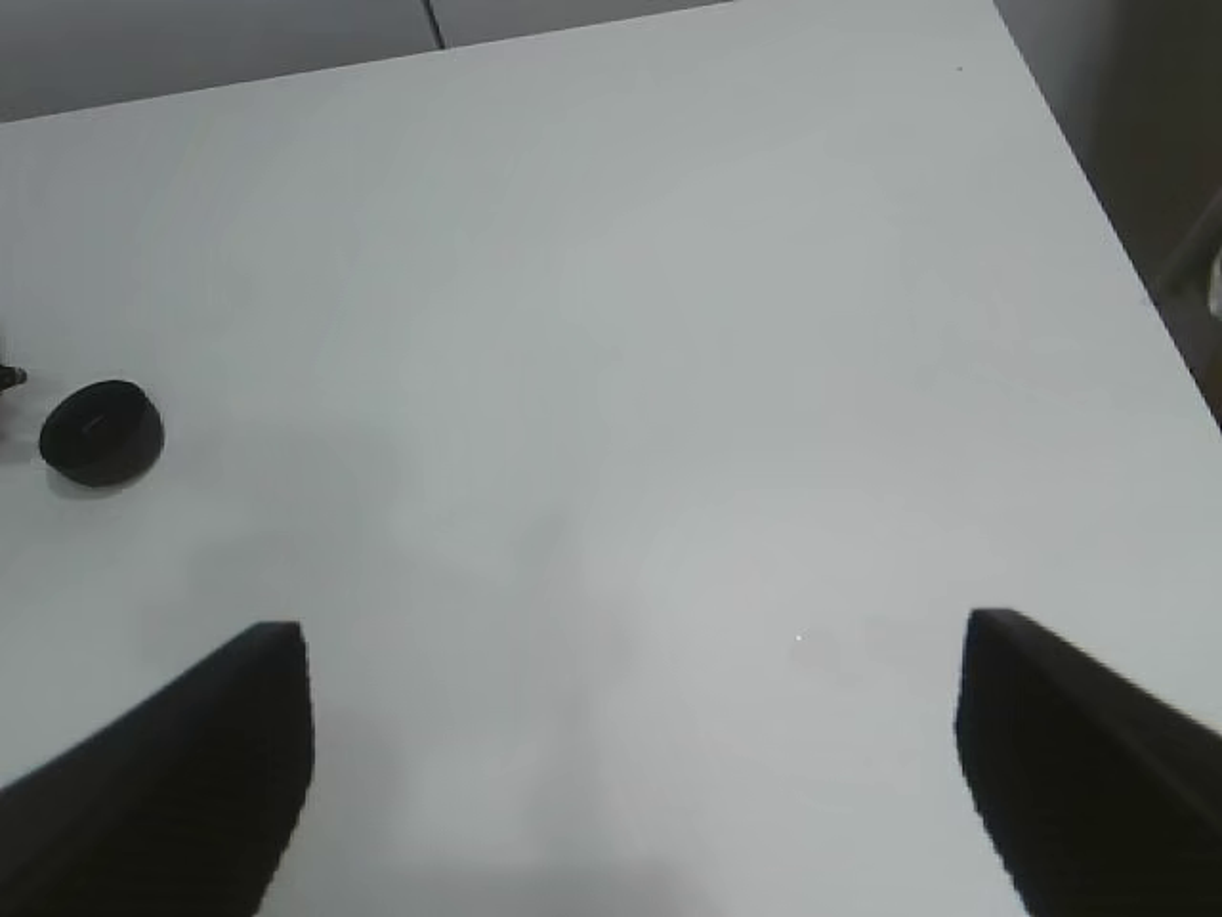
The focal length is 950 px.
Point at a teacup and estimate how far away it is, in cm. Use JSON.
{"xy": [102, 434], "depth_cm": 45.6}
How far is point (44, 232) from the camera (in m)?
0.571
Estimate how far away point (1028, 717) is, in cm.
9.4
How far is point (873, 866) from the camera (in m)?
0.330
